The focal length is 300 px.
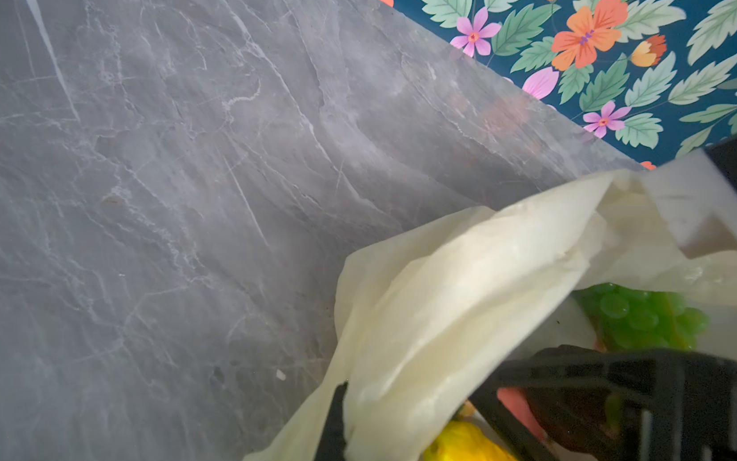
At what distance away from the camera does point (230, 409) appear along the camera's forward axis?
0.469 ft

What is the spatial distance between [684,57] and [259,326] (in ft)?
1.892

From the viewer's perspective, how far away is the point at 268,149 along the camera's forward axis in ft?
0.697

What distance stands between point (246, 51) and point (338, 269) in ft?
0.616

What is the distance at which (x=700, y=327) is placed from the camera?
24.1 cm

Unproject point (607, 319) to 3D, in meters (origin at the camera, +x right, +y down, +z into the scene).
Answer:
(0.207, 0.072, 0.268)

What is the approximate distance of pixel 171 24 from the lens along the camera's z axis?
223 mm

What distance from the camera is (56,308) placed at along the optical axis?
131 millimetres

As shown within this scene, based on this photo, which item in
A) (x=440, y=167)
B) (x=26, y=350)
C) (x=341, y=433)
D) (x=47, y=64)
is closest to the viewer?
(x=341, y=433)

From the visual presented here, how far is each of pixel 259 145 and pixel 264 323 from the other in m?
0.116

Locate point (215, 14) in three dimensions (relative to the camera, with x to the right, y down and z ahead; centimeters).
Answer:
(-13.0, -17.0, 24.6)

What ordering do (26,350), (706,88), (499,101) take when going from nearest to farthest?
(26,350)
(499,101)
(706,88)

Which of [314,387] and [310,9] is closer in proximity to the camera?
[314,387]

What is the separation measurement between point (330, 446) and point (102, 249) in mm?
156

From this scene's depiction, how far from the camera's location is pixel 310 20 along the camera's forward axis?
29.6cm

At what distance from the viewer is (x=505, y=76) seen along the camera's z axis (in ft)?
1.463

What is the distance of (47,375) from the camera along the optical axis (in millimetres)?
121

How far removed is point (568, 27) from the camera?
389 mm

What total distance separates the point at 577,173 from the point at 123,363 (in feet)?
1.545

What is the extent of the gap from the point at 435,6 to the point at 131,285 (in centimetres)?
43.9

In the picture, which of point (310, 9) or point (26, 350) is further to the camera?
point (310, 9)

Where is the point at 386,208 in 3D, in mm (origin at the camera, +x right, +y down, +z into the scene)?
(13, -16, 234)

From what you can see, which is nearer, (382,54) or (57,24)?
(57,24)
